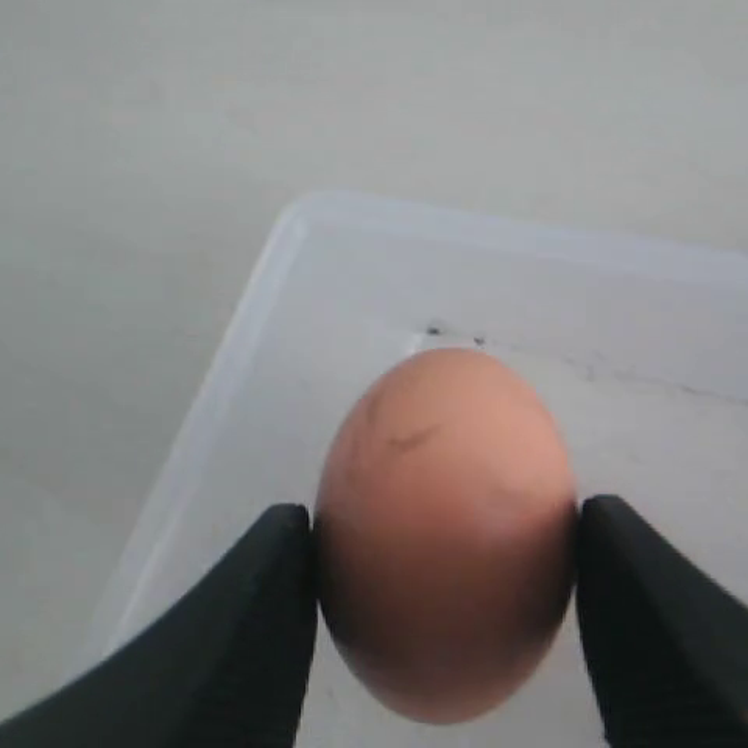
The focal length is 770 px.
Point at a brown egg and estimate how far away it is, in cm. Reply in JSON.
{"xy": [444, 513], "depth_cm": 10.1}
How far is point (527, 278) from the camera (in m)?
0.19
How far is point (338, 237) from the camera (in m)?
0.22
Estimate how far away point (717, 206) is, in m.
0.18
